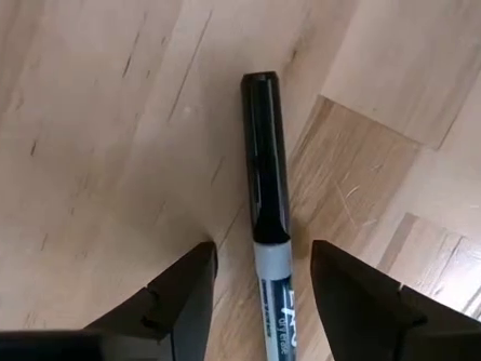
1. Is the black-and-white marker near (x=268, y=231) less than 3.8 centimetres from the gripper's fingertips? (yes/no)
yes
